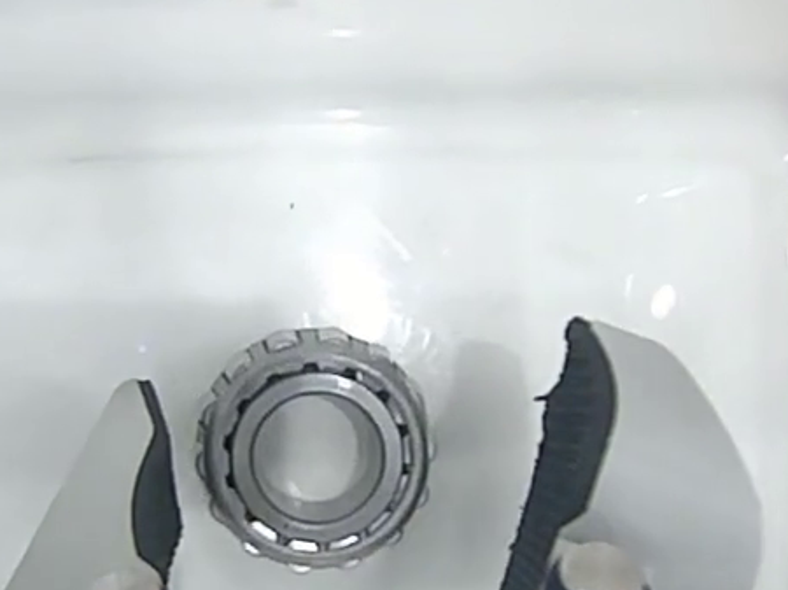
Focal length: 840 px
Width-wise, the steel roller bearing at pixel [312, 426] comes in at 4 cm.
